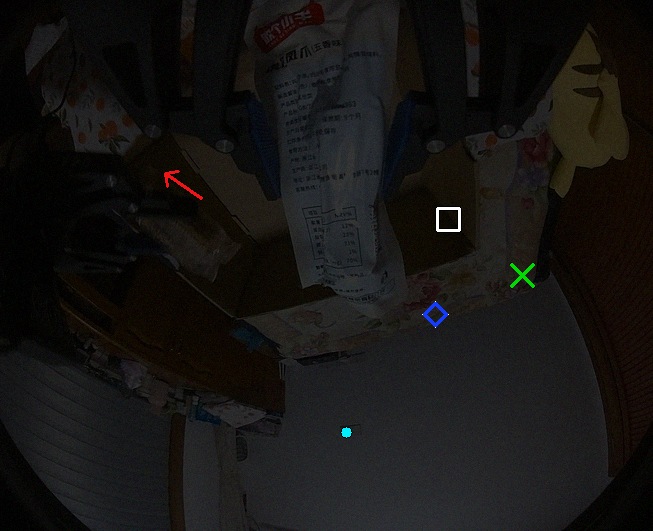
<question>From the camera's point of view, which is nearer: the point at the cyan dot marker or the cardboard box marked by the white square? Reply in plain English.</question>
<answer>That's the cardboard box marked by the white square.</answer>
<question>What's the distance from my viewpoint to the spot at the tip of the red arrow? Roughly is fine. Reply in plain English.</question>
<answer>Looks like 23 centimeters.</answer>
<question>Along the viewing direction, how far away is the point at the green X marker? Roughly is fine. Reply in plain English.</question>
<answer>Depth: 78 centimeters.</answer>
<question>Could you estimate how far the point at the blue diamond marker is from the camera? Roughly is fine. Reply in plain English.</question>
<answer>Roughly 110 centimeters.</answer>
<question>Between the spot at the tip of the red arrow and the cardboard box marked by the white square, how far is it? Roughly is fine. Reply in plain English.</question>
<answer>Best guess: 33 centimeters.</answer>
